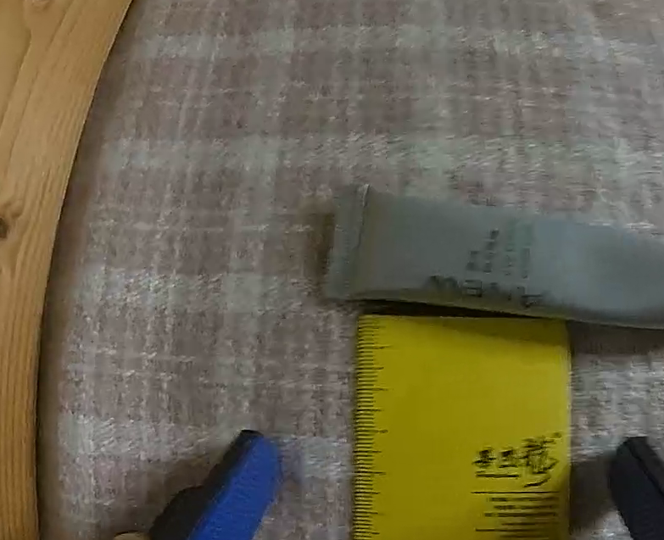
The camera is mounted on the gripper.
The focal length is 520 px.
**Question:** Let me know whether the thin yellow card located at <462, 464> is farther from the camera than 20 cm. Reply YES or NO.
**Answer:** NO

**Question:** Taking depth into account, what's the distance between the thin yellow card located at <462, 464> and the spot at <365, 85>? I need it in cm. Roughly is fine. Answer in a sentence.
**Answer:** The distance separating the thin yellow card located at <462, 464> and the spot at <365, 85> is roughly 12 cm.

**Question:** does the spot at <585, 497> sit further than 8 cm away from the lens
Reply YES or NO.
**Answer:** YES

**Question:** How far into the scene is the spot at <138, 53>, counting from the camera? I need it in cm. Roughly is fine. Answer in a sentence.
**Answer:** Seen from the camera, the spot at <138, 53> lies at a depth of 19 cm.

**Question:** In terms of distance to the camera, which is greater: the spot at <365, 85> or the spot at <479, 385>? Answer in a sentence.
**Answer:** Between the spot at <365, 85> and the spot at <479, 385>, the one lying at greater depth is the spot at <365, 85>.

